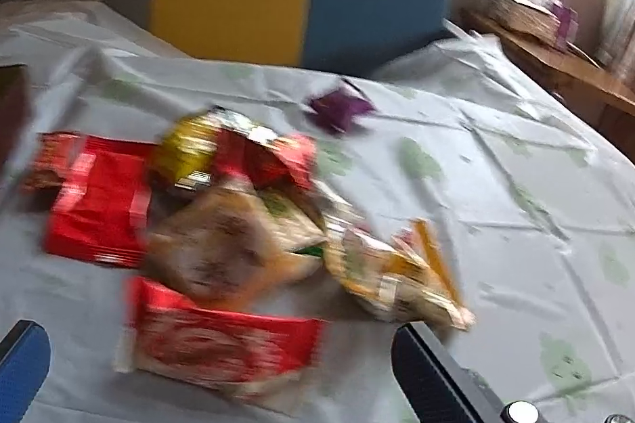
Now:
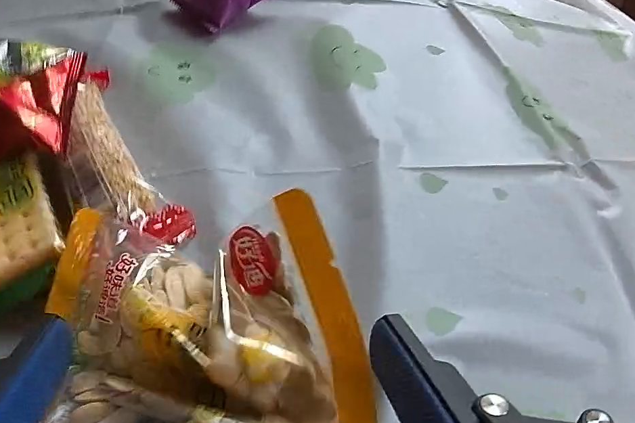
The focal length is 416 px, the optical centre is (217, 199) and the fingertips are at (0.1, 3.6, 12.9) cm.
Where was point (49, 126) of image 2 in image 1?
[299, 172]
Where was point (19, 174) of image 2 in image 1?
[272, 196]
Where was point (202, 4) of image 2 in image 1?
[333, 113]
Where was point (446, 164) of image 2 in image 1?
[477, 221]
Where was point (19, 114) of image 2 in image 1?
[286, 162]
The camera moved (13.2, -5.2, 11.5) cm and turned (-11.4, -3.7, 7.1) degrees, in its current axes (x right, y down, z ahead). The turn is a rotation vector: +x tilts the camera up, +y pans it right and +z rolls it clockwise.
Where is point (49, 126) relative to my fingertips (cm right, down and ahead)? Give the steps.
Match in image 1: (299, 172)
Lens distortion: large, but it has little effect on this depth
With the camera's turn undone = (299, 172) rotated by (11.4, 3.7, -7.1) degrees = (321, 73)
Parallax in x = 321 - 49 = 272 px
Pixels from centre = 321 - 217 = 104 px
Depth = (focal length × move right - pixels from centre × move ahead) / parallax = (416 × 13.2 - 104 × 11.5) / 272 = (5491.2 - 1196) / 272 = 4295.2 / 272 = 15.8 cm
Right of the camera ≈ -6.8 cm
Down from the camera ≈ -3.0 cm
Offset = (right, down, depth) - fingertips = (-6.8, -3.0, 15.8) - (0.1, 3.6, 12.9) = (-6.9, -6.6, 2.9) cm
Between the fingers? no
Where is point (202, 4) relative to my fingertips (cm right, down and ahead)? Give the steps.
Match in image 1: (333, 113)
Lens distortion: large, but it has little effect on this depth
With the camera's turn undone = (333, 113) rotated by (11.4, 3.7, -7.1) degrees = (354, 2)
Parallax in x = 354 - 202 = 152 px
Pixels from centre = 354 - 217 = 137 px
Depth = (focal length × move right - pixels from centre × move ahead) / parallax = (416 × 13.2 - 137 × 11.5) / 152 = (5491.2 - 1575.5) / 152 = 3915.7 / 152 = 25.8 cm
Right of the camera ≈ -1.0 cm
Down from the camera ≈ -13.2 cm
Offset = (right, down, depth) - fingertips = (-1.0, -13.2, 25.8) - (0.1, 3.6, 12.9) = (-1.1, -16.8, 12.9) cm
Between the fingers? no
